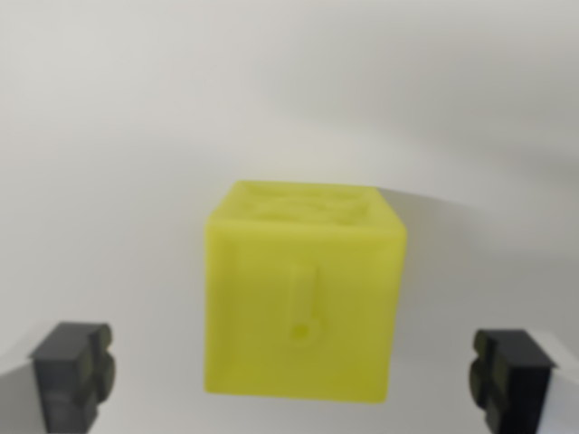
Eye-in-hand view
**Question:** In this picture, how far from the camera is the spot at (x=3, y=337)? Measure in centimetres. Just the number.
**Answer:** 18.8

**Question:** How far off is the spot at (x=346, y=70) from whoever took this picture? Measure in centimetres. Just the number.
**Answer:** 15.6

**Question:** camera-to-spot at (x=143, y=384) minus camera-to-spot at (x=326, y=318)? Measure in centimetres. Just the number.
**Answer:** 6.2

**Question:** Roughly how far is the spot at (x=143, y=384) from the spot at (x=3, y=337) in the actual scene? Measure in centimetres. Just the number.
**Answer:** 6.0

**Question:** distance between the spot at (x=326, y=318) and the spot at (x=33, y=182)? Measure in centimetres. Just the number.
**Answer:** 12.0

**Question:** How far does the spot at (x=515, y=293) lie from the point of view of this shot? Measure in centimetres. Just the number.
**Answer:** 17.8

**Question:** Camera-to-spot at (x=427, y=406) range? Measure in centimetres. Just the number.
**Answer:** 19.0

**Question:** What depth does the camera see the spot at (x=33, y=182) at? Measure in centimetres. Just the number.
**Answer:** 17.0

